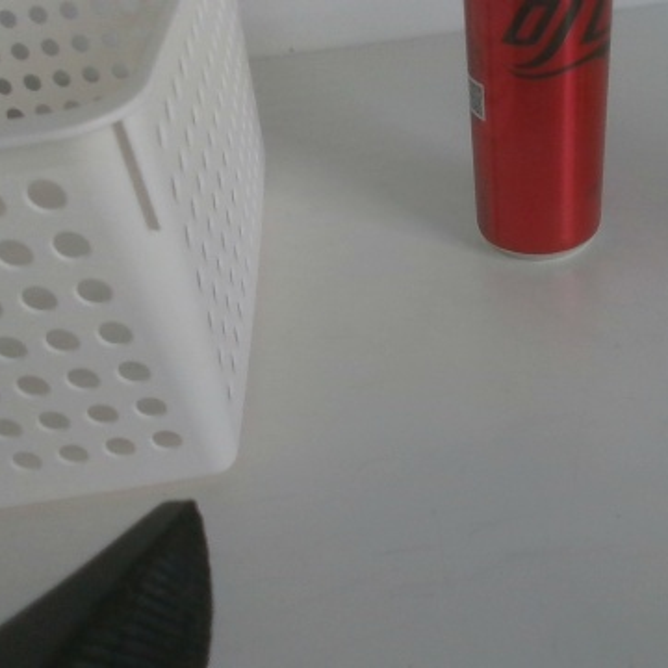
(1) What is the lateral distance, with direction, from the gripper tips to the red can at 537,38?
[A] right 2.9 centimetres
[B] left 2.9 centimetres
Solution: [A] right 2.9 centimetres
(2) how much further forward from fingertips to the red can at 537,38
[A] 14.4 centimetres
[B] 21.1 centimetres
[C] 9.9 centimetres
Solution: [B] 21.1 centimetres
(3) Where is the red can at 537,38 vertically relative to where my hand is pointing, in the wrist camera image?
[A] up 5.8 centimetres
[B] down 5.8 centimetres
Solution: [A] up 5.8 centimetres
